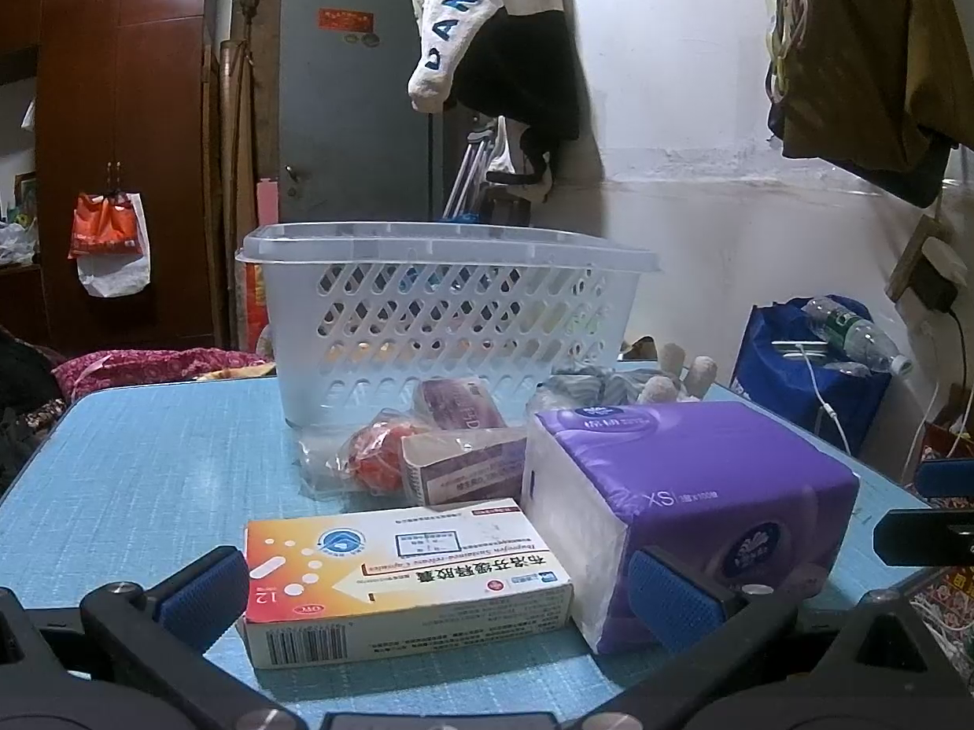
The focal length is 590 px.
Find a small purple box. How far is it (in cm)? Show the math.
Location: (462, 403)
Endpoints: (412, 404), (495, 402)
Apparent span = sqrt((495 - 412)**2 + (404 - 402)**2) = 83 px
Actual span ~ 4.7 cm
Depth = focal length * actual span / apparent span = 590 * 4.7 / 83 = 33.4 cm
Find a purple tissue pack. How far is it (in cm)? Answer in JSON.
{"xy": [690, 498], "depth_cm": 18.4}
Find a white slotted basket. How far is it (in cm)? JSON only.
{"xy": [446, 309], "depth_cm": 36.7}
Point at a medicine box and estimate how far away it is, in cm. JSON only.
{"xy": [403, 580], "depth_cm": 21.2}
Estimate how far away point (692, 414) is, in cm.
25.3
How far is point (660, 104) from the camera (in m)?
1.071
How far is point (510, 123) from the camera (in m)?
1.404
